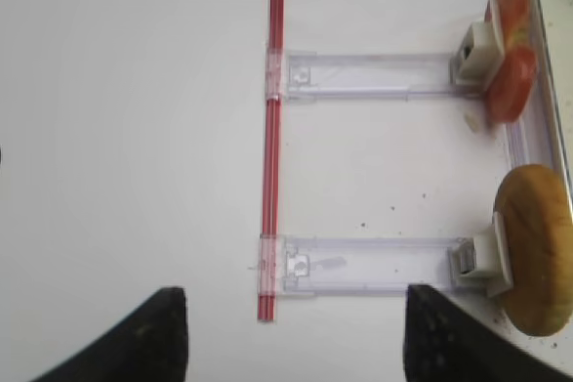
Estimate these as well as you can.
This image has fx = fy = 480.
Query: wrist camera vertical offset from the tool axis to the red strip
(in mm) No need to be exact.
Result: up: 58 mm
Query: Looking at this photo, what's the depth of the red strip? (in mm) No need to be exact.
Result: 360 mm
Query: Is the red strip right of the gripper or left of it?
Result: left
